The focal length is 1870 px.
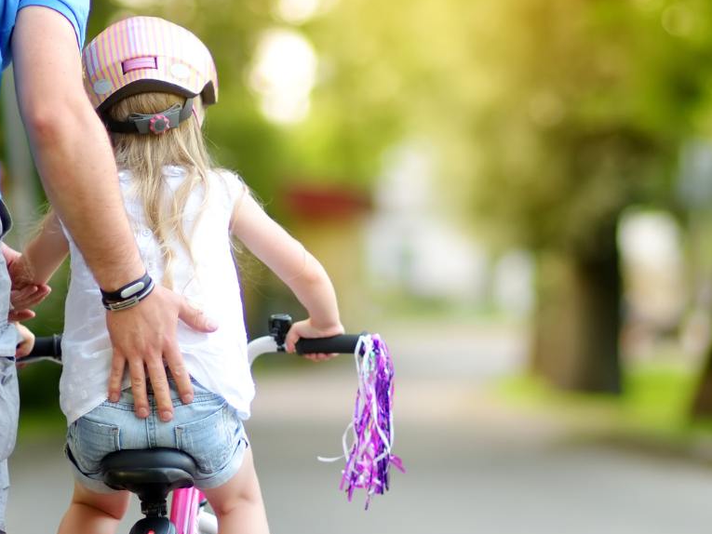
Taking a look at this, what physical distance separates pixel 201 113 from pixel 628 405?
23.7 meters

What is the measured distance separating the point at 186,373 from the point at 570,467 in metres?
12.2

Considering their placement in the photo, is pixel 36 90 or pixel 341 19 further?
pixel 341 19

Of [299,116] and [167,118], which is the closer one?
[167,118]

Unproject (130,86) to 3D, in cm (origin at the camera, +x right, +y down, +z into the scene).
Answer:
(-48, -38, 400)

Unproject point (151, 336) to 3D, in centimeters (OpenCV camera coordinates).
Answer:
(-42, 14, 382)

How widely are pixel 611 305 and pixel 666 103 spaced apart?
606cm

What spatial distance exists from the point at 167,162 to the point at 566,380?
1039 inches

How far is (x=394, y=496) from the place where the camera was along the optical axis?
12.9 m

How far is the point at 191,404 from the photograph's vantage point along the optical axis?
3.90m

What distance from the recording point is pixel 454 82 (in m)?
29.1

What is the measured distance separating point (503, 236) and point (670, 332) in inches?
1301

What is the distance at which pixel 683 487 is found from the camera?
13.6 meters

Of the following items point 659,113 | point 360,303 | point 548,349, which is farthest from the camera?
point 360,303

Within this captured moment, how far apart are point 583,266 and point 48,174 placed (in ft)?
86.5

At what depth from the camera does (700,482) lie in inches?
551

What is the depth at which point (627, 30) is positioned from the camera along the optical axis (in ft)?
78.5

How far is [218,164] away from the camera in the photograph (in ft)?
14.0

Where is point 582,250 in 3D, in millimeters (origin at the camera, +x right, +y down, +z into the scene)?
(3471, -250, 28709)

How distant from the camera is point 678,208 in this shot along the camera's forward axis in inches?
1157

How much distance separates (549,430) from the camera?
850 inches

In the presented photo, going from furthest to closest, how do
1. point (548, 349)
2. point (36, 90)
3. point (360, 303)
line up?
point (360, 303) → point (548, 349) → point (36, 90)

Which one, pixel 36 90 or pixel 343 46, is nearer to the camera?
pixel 36 90
